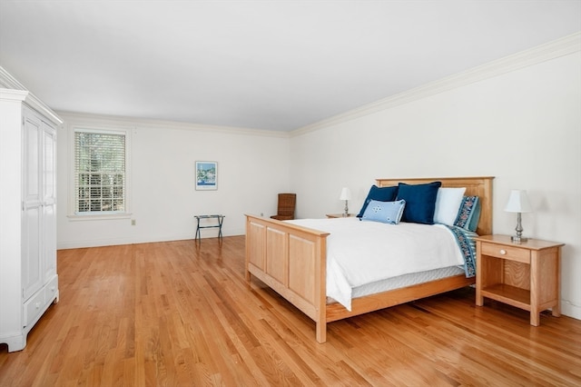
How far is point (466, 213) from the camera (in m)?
3.346
